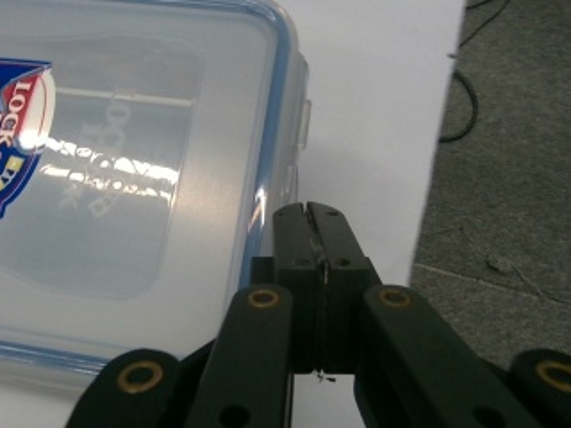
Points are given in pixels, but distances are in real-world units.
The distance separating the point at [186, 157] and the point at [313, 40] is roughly 114mm.
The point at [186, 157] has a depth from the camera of 165mm.
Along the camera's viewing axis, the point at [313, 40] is 225mm out.
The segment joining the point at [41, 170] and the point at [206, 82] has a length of 83mm.
